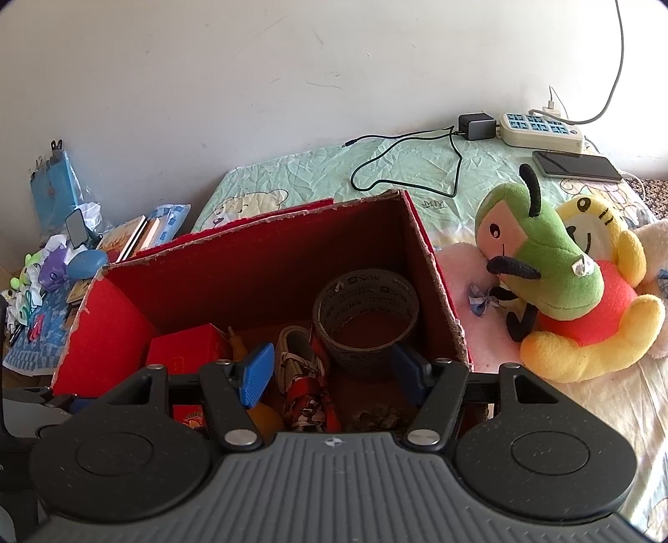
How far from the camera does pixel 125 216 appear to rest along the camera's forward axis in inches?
28.65

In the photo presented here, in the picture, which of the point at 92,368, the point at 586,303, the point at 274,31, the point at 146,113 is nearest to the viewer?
the point at 586,303

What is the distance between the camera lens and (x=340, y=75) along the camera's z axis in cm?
49.5

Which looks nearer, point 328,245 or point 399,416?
point 399,416

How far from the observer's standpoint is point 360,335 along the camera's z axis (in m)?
0.288

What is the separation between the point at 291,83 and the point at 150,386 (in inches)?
22.88

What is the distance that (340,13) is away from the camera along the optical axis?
1.331 feet

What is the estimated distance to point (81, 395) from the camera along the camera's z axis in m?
0.184

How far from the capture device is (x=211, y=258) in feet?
0.817

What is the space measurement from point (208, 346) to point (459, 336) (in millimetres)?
222

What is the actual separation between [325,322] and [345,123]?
44.9cm

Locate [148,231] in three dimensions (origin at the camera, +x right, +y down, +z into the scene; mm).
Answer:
(-382, -81, 552)

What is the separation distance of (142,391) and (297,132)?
597mm

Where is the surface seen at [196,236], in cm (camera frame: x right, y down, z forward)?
(-11.4, -2.8, 23.7)

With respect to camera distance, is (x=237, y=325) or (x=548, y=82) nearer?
(x=237, y=325)

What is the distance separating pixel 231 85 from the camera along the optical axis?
0.505 metres

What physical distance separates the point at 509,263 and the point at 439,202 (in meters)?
0.247

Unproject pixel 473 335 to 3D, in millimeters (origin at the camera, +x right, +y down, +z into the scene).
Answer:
(105, 49, 217)

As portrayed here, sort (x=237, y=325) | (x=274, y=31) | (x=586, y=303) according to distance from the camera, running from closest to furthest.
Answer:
(x=586, y=303)
(x=237, y=325)
(x=274, y=31)

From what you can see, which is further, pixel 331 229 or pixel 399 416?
pixel 331 229

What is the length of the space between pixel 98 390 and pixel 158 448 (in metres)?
0.253

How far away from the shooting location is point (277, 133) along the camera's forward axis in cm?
58.2

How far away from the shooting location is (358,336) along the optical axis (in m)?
0.288
